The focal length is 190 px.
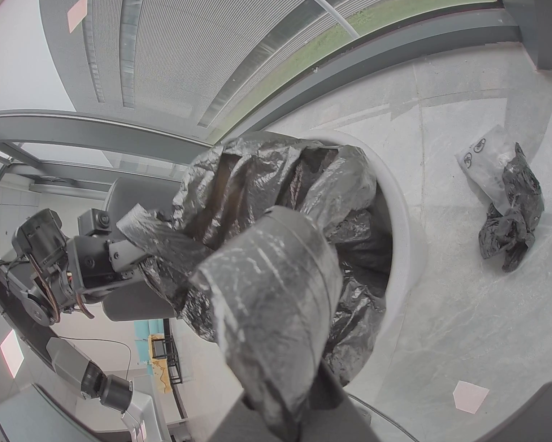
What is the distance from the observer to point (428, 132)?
260 millimetres

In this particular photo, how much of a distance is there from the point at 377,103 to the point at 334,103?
13.6cm

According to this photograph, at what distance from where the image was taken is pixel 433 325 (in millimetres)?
214

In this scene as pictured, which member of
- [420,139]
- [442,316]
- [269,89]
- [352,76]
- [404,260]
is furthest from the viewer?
[269,89]

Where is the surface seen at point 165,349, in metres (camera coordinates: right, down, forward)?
(-1.983, 2.168, 2.549)

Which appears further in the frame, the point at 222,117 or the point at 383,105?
the point at 222,117

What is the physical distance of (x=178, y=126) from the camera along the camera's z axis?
0.93 m

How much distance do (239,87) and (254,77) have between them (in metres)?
0.09

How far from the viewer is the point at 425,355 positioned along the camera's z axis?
0.21m

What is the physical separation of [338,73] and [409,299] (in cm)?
53.3

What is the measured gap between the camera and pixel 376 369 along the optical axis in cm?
27.2

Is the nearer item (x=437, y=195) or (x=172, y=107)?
(x=437, y=195)

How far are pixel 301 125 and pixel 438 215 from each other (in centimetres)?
45.7

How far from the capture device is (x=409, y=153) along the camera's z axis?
11.41 inches

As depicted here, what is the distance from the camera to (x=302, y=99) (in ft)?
1.72

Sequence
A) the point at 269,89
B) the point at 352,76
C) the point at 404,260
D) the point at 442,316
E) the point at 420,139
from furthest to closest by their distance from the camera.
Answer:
1. the point at 269,89
2. the point at 352,76
3. the point at 420,139
4. the point at 442,316
5. the point at 404,260

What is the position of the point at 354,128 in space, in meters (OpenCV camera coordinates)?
(0.180, -0.221, 0.394)

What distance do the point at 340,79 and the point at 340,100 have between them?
0.06m

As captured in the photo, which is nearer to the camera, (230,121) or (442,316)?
(442,316)

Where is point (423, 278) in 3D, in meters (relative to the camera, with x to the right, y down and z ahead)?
(0.245, 0.092, 0.247)

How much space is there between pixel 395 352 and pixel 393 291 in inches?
11.70

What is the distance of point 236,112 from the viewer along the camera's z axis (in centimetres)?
78.3

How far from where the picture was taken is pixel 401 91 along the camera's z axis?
299 millimetres
